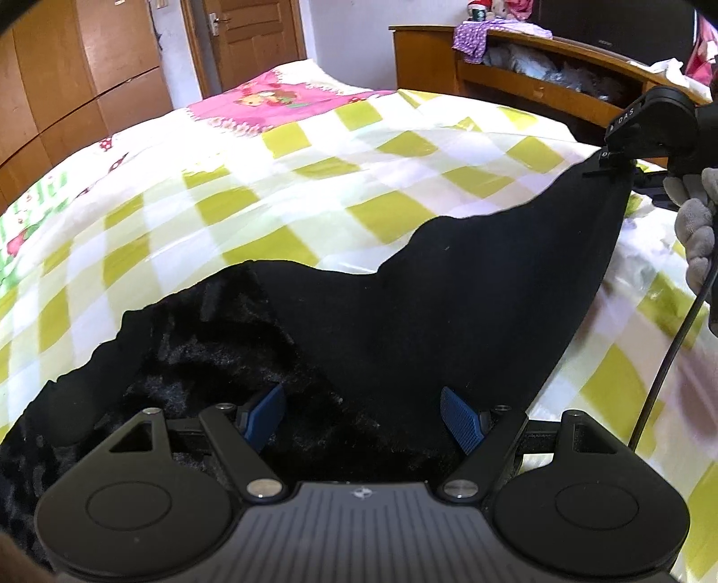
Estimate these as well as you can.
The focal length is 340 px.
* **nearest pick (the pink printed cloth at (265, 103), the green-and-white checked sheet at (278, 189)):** green-and-white checked sheet
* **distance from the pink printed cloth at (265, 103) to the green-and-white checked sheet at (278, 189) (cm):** 45
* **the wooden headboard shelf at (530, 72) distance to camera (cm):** 66
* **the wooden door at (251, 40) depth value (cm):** 172
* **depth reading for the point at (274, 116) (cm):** 40
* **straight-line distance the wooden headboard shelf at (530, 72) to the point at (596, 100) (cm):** 22
